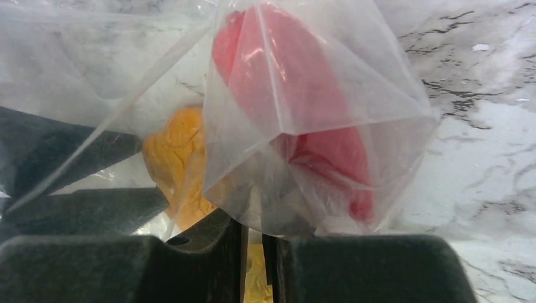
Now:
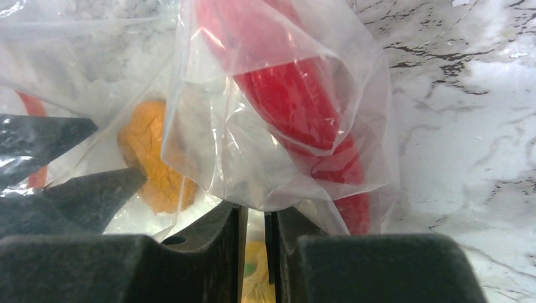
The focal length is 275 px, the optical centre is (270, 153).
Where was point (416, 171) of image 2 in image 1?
[415, 188]
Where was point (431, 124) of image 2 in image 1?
[435, 149]
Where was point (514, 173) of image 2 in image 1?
[500, 196]
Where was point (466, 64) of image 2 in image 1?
[475, 102]
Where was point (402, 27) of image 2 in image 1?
[422, 62]
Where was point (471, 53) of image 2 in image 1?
[482, 93]
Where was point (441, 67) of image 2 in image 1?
[453, 102]
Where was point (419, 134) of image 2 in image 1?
[422, 157]
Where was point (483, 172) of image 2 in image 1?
[474, 193]
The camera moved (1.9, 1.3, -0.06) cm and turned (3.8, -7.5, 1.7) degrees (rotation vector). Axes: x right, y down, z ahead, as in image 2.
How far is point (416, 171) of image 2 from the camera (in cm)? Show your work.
In image 1: (415, 188)
Lens distortion: small
With the camera's turn undone = (415, 188) rotated by (-3.8, 7.5, -1.7) degrees = (468, 205)
Shift in x = 468 - 416 = 52 px
Pixels from centre = 468 - 270 = 198 px
Depth = (focal length * move right - pixels from centre * move ahead) / shift = (275 * 1.9 - 198 * (-0.06)) / 52 = (522.5 - (-11.88)) / 52 = 534.38 / 52 = 10.3 cm
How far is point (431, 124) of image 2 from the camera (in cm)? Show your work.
In image 1: (435, 149)
Lens distortion: small
With the camera's turn undone = (435, 149) rotated by (-3.8, 7.5, -1.7) degrees = (489, 162)
Shift in x = 489 - 431 = 58 px
Pixels from centre = 489 - 270 = 219 px
Depth = (focal length * move right - pixels from centre * move ahead) / shift = (275 * 1.9 - 219 * (-0.06)) / 58 = (522.5 - (-13.14)) / 58 = 535.64 / 58 = 9.2 cm
